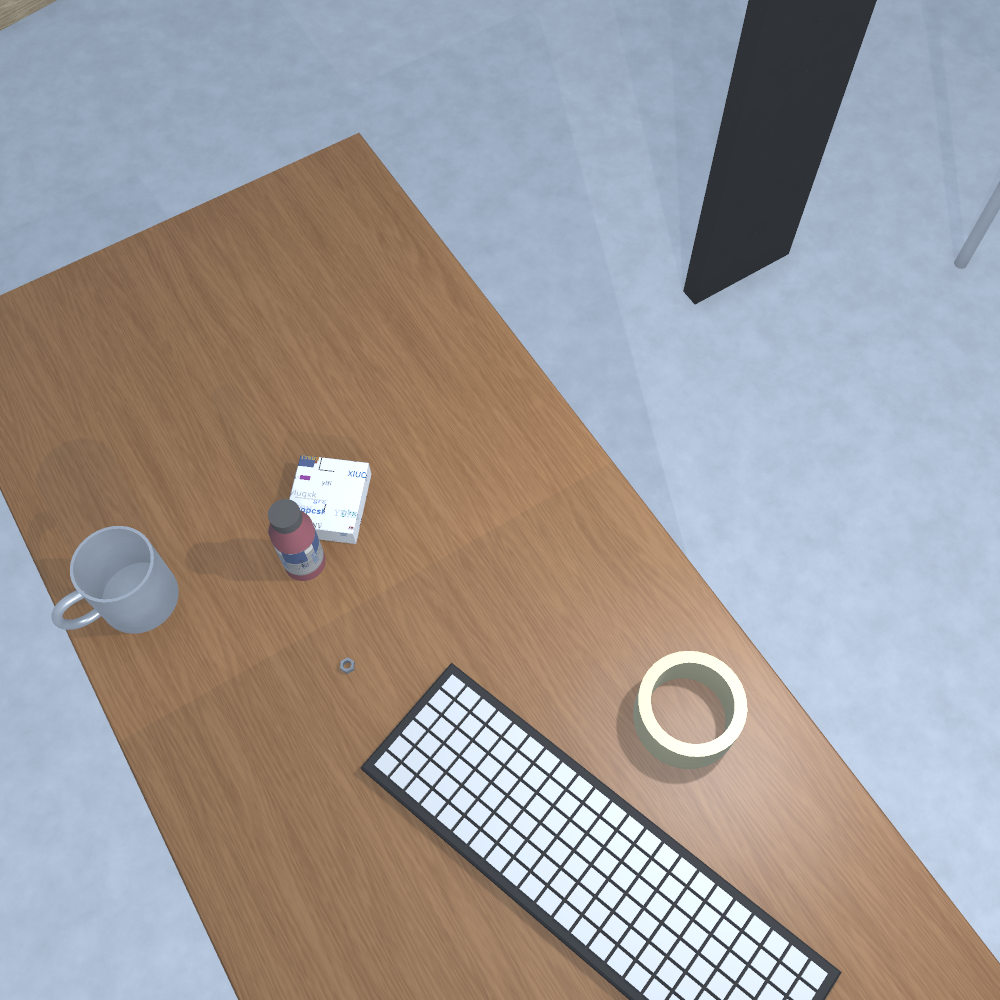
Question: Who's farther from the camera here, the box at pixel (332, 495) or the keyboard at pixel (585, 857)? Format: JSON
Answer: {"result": "box"}

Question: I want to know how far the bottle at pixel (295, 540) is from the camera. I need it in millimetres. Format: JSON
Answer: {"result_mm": 1018}

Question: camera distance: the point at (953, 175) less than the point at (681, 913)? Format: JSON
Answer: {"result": false}

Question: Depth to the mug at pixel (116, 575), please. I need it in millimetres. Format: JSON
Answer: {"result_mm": 1094}

